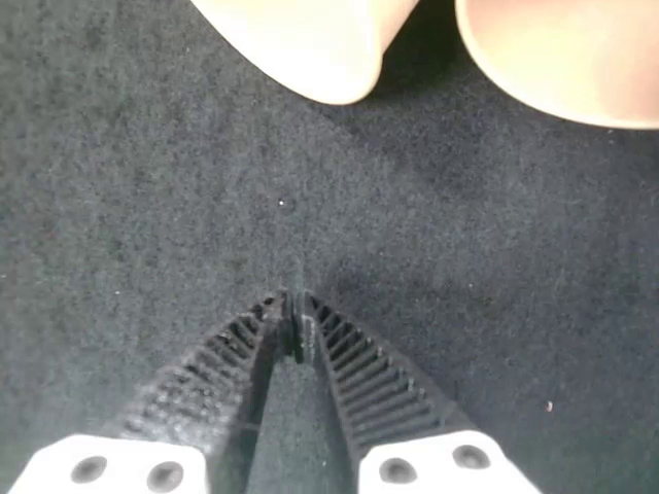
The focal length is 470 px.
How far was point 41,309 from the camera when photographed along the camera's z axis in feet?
0.505

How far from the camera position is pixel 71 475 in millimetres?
69

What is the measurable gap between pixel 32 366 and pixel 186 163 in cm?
8.3

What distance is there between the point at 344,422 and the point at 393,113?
9.8cm

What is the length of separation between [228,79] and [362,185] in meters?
0.057

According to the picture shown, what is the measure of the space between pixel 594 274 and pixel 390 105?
0.079 meters

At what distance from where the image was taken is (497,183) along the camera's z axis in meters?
0.143

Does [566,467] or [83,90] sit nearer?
[566,467]

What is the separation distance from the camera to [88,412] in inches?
5.89

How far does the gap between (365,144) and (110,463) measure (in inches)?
4.32

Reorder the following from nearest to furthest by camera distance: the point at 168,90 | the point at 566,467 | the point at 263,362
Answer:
1. the point at 263,362
2. the point at 566,467
3. the point at 168,90

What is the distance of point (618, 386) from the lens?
13.5 cm

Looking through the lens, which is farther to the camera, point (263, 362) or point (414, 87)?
point (414, 87)

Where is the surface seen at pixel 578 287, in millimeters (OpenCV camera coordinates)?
(75, 14, 138)

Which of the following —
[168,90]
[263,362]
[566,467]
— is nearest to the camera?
[263,362]

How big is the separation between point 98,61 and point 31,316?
0.289ft

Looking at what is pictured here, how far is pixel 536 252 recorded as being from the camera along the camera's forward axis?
0.459ft

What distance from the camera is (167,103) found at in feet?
0.511

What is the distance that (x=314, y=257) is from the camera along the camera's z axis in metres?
0.146

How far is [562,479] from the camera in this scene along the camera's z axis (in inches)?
5.28

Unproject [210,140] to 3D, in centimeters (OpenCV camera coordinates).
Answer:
(-3.7, -3.2, 15.3)

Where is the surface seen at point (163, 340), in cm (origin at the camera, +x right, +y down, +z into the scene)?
(-5.1, 3.2, 14.9)
